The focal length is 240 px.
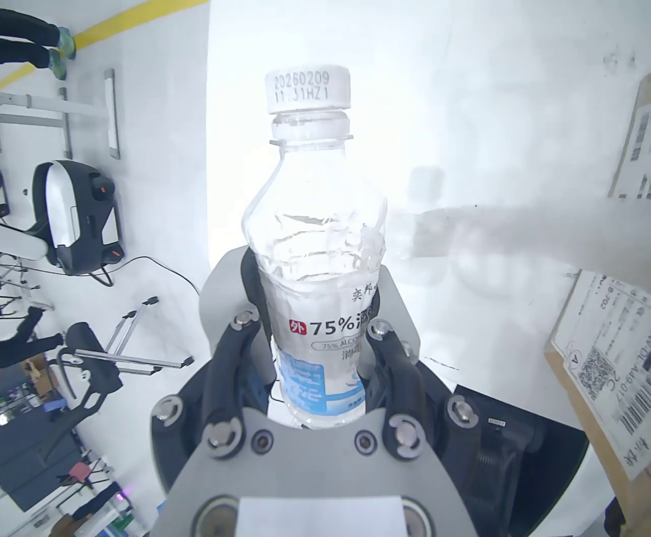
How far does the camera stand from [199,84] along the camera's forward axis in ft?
3.414

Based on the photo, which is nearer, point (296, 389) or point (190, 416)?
point (190, 416)

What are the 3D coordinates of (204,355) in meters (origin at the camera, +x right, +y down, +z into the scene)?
(-0.722, 0.536, 1.533)

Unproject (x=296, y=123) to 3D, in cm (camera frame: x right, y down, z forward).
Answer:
(-0.7, -4.7, 7.7)

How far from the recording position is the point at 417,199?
23.5 cm

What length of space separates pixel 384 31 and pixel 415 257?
0.695ft

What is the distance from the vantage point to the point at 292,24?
9.39 inches

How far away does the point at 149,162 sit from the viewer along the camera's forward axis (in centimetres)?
129.6

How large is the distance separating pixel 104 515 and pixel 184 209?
5.562m

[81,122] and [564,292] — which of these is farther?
[81,122]

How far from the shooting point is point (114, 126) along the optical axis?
1.334 metres

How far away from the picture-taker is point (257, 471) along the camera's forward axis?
56mm

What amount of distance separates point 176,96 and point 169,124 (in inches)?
5.26

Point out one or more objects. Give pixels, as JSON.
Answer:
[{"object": "clear plastic bottle", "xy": [316, 225]}]

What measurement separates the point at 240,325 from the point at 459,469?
77 mm

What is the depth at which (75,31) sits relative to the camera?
4.329 ft

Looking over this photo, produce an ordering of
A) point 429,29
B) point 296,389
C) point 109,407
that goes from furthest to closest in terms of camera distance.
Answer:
1. point 109,407
2. point 429,29
3. point 296,389

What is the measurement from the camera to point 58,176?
50.36 inches
